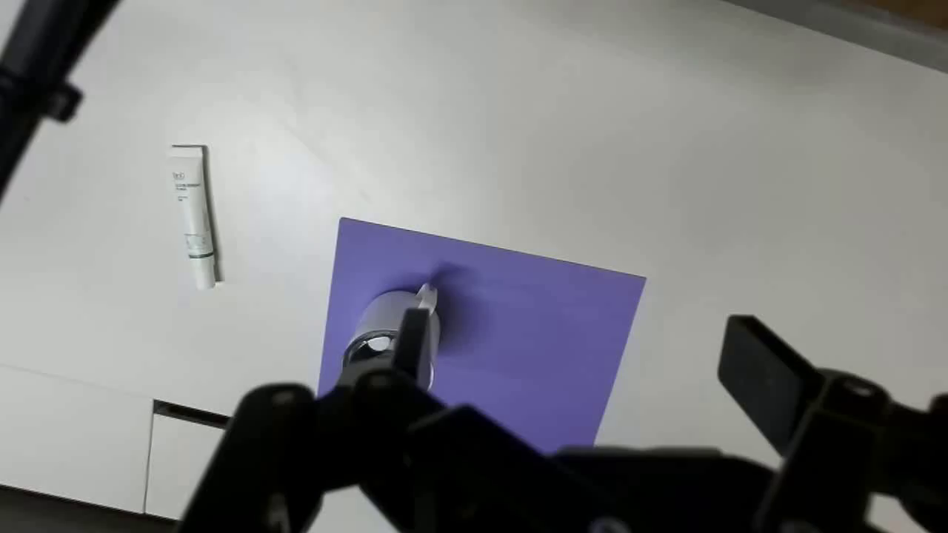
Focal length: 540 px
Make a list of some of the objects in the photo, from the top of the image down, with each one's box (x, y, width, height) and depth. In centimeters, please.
- white cosmetic tube: [168, 146, 48, 143], 52.4 cm
- purple square mat: [318, 218, 327, 234], 59.8 cm

